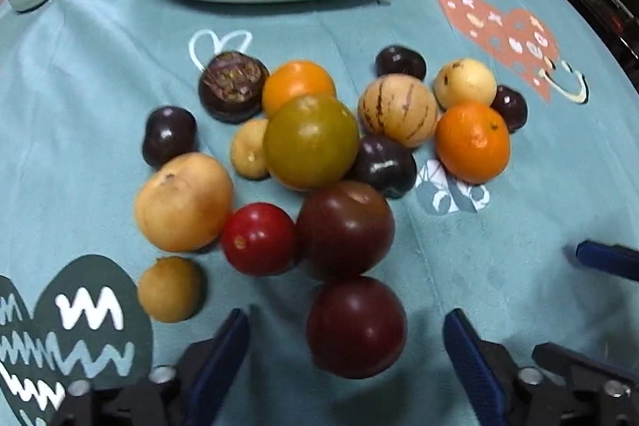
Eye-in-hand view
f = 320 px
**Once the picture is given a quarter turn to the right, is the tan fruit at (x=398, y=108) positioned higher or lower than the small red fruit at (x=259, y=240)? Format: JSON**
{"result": "lower"}

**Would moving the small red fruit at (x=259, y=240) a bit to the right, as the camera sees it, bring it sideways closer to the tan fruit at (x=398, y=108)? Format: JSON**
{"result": "yes"}

